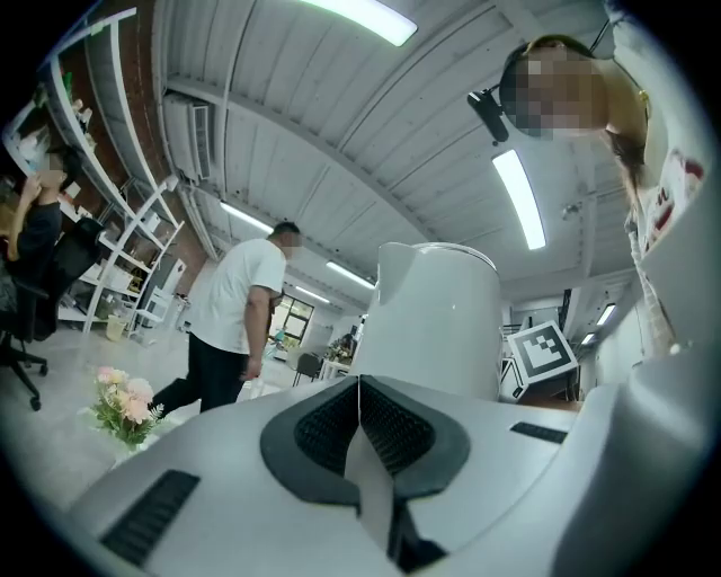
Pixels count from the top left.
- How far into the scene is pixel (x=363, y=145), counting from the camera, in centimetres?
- 152.8 centimetres
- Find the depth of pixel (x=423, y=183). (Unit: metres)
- 1.754 metres
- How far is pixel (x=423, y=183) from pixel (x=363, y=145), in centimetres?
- 80.5 centimetres
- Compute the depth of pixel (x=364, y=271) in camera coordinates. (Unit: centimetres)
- 402.5 centimetres
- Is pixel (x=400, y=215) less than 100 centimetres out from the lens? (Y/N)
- N
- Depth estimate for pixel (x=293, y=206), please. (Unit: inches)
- 105.4 inches
